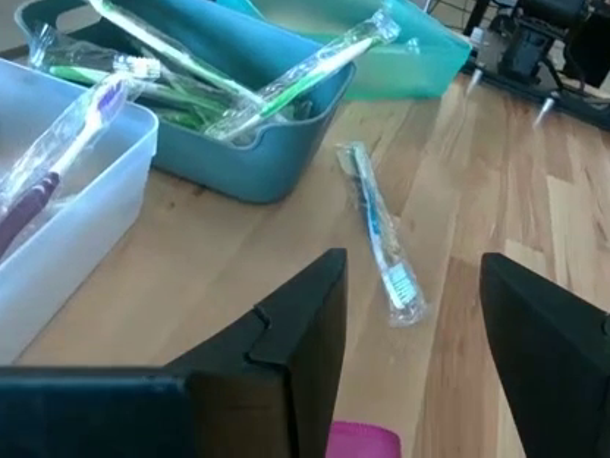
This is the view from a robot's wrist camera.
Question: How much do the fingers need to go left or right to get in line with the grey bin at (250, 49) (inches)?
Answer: left by 4.5

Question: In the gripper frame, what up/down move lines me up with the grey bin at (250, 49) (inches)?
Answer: up by 1.4

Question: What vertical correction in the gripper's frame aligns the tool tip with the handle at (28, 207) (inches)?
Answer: down by 0.9

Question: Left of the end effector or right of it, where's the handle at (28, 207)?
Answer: left

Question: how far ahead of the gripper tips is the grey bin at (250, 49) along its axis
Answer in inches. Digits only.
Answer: 12.7

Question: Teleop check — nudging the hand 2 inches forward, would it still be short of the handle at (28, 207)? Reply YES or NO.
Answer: YES

